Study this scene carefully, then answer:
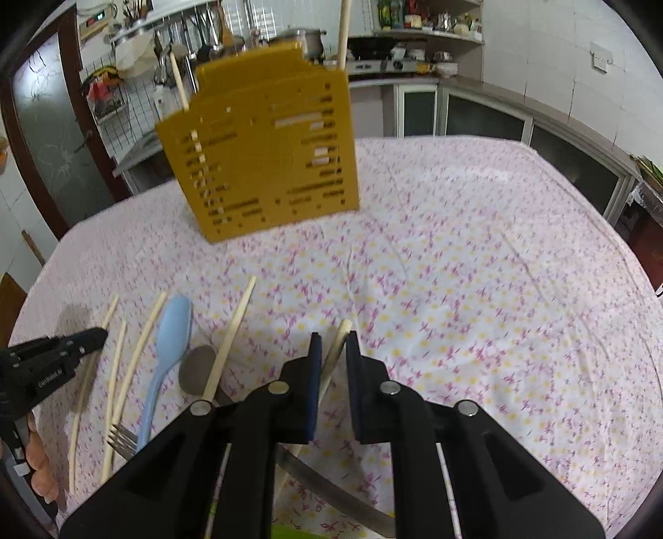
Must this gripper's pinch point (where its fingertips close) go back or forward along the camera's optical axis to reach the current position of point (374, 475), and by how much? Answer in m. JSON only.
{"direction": "back", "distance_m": 0.034}

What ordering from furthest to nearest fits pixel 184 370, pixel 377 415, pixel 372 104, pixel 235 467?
1. pixel 372 104
2. pixel 184 370
3. pixel 377 415
4. pixel 235 467

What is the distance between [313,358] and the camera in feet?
0.31

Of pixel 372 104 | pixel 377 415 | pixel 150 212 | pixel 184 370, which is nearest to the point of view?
pixel 377 415

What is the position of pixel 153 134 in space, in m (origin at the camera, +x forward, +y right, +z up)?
(0.840, -0.832, 0.642)

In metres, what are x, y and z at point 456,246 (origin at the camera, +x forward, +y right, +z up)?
(0.187, 0.100, 0.021)

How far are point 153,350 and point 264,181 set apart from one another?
165 millimetres

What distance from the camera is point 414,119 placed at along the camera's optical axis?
1.11m

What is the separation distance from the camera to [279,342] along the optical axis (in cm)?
15.3

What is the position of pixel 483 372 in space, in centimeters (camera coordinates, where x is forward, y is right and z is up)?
(12.2, 8.8, -5.8)

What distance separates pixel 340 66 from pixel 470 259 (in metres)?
0.17

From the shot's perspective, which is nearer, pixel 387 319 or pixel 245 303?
pixel 387 319

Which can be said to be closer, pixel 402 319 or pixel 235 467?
pixel 235 467

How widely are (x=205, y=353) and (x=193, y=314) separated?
0.04 meters

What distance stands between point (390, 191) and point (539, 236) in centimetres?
15.9

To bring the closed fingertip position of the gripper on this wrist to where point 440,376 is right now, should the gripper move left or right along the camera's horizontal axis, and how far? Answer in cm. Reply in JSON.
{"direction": "right", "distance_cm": 6.0}

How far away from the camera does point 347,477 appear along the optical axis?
0.10 meters

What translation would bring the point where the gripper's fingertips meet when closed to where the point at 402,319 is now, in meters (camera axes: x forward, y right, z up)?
(0.025, 0.043, 0.007)

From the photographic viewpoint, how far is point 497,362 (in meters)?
0.12

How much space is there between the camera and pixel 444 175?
0.851 ft

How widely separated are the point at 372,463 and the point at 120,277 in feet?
0.97

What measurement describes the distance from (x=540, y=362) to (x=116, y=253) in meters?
0.44

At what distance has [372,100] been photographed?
1.00m

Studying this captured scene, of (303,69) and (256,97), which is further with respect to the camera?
(303,69)

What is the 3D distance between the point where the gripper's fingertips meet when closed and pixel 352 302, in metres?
0.04

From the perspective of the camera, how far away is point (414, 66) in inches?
37.40

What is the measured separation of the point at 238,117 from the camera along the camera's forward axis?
0.15 metres
